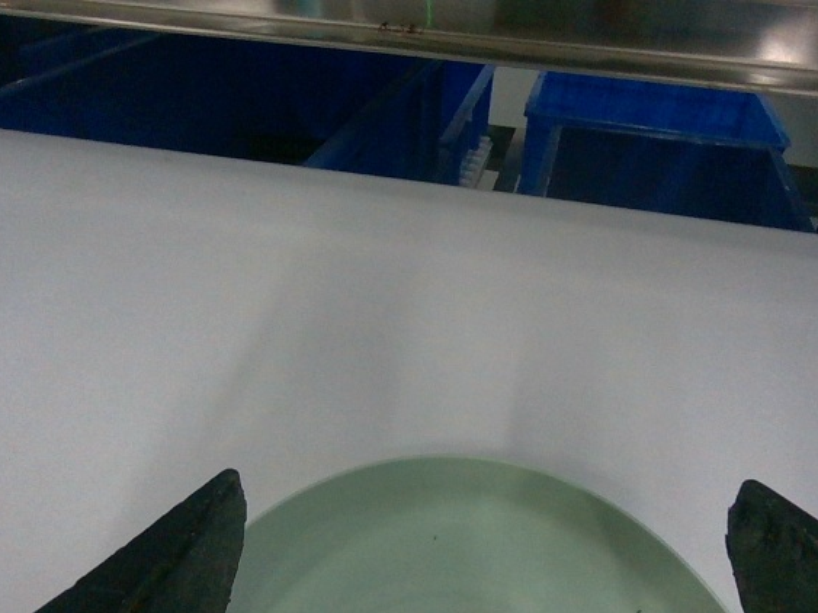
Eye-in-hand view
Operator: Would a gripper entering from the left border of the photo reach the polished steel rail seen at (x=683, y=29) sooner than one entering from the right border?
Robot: no
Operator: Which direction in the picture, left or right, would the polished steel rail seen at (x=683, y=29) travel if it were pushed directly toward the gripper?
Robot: left
